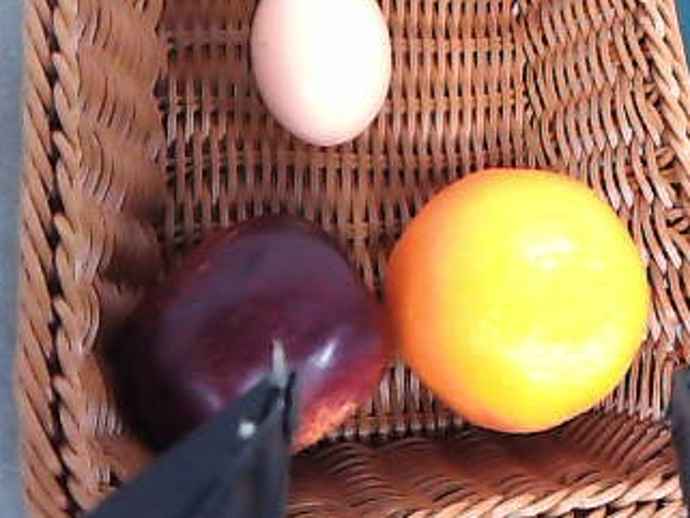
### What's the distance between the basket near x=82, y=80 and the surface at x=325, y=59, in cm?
Looks like 6.9 centimeters.

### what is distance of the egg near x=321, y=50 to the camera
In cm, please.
Around 29.4 centimeters.

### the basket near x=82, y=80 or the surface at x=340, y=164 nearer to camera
Closer: the basket near x=82, y=80

